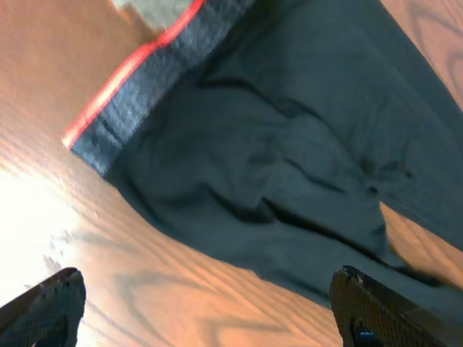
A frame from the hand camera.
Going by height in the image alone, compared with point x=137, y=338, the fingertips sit higher.
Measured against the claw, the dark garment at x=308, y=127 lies right.
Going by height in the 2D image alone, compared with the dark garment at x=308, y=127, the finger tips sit lower.
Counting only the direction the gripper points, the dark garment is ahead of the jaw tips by 289 mm.
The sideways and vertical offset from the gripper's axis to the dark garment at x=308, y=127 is 116 mm right and 47 mm down.
